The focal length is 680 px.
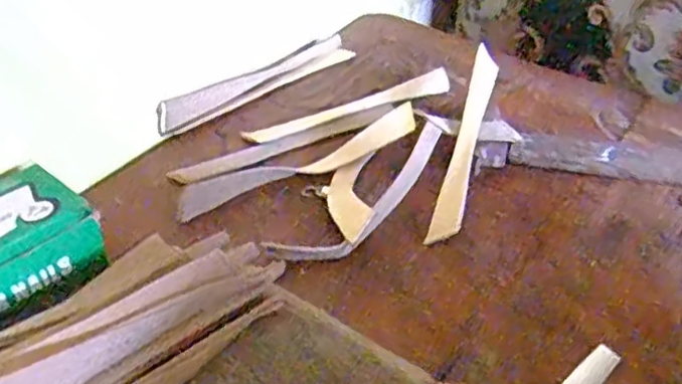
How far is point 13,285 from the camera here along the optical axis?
37.1cm

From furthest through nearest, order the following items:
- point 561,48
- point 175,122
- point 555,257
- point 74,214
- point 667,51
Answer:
point 561,48 → point 667,51 → point 175,122 → point 555,257 → point 74,214

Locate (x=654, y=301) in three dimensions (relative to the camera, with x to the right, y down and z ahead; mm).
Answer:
(190, 66, 413)

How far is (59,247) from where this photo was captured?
1.261 feet

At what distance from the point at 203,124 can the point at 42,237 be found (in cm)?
18.3

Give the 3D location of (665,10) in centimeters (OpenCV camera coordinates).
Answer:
(27.8, -15.6, 58.5)

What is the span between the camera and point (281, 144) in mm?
522

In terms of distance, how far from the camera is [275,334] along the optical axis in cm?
35.6

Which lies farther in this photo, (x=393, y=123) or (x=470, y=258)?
(x=393, y=123)

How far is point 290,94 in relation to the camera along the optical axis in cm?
57.7

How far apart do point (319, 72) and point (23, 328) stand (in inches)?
13.65

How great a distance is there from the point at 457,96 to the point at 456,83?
0.63 inches

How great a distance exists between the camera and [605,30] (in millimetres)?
625

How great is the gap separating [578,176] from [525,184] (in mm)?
39

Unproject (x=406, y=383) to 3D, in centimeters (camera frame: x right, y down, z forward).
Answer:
(3.3, 9.5, 33.7)

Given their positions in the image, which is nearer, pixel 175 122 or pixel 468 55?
pixel 175 122

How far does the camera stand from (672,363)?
0.385m

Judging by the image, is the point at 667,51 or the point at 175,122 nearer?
the point at 175,122

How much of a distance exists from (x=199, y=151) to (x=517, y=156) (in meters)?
0.236

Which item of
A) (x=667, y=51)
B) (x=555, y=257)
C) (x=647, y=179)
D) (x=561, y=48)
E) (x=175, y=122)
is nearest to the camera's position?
(x=555, y=257)

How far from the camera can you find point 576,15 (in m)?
0.641

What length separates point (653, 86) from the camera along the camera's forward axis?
2.018 ft

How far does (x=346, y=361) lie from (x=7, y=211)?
0.207m
